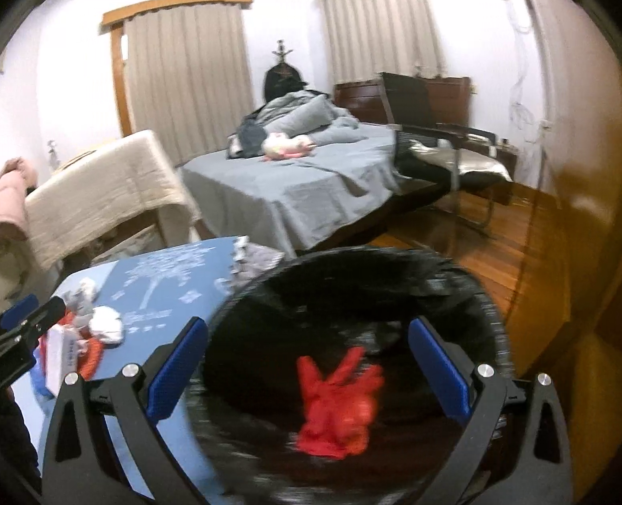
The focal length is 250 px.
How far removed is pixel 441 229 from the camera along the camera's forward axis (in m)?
1.32

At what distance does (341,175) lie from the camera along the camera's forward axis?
1019mm

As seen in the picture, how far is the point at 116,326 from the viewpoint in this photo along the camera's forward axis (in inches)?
10.44

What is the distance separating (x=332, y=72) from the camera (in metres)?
2.50

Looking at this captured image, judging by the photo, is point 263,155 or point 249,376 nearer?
point 249,376

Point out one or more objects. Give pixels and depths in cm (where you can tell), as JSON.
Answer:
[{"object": "black-lined trash bin", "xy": [484, 306], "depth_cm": 21.2}, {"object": "red glove", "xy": [336, 394]}]

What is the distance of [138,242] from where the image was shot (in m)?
1.72

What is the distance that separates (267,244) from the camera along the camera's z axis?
0.95 m

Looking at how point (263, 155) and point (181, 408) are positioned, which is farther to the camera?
point (263, 155)

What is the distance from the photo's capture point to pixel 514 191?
155.5 cm

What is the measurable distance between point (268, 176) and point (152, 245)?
1.27 m

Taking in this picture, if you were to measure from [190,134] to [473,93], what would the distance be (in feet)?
9.59

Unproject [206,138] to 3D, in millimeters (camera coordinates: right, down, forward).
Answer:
(-1183, -1295, 2391)

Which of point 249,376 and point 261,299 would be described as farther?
point 261,299

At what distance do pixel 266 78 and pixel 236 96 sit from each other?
1.575ft

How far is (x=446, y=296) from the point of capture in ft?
0.84

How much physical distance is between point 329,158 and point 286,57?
2510 millimetres

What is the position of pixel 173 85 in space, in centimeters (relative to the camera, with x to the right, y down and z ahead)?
(-146.9, -178.7, 186.0)
